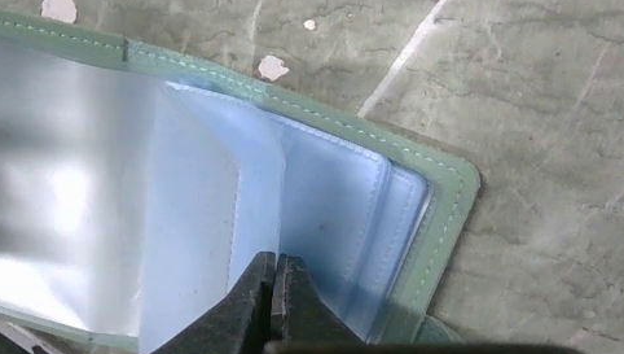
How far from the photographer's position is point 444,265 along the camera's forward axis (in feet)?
0.45

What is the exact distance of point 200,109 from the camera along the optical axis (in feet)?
0.50

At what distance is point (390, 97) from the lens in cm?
13.4

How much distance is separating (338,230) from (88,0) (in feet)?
0.34

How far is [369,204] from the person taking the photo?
0.14m

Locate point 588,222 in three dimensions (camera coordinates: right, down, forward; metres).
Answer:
(0.059, 0.010, 0.121)

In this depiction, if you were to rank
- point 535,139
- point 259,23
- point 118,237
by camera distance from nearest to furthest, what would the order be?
1. point 535,139
2. point 259,23
3. point 118,237

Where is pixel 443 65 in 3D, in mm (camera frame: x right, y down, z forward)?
(29, -25, 126)

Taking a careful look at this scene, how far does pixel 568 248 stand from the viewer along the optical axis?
124 millimetres

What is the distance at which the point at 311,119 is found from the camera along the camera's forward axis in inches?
5.61

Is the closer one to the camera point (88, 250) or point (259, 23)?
point (259, 23)

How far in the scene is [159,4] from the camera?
15.8 cm

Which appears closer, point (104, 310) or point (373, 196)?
point (373, 196)

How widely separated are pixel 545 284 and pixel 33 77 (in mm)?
142

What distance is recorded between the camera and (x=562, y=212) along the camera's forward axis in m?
0.12

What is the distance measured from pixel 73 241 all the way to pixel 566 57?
14.7 centimetres

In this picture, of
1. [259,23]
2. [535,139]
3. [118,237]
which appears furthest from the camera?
[118,237]

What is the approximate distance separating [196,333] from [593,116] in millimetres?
89

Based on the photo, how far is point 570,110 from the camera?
117 millimetres

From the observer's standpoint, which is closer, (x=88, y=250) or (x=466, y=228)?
(x=466, y=228)

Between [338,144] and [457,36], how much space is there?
0.122 ft

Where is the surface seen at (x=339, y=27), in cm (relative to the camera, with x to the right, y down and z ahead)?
(0.7, -3.5, 13.5)

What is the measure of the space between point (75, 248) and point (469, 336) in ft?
0.40
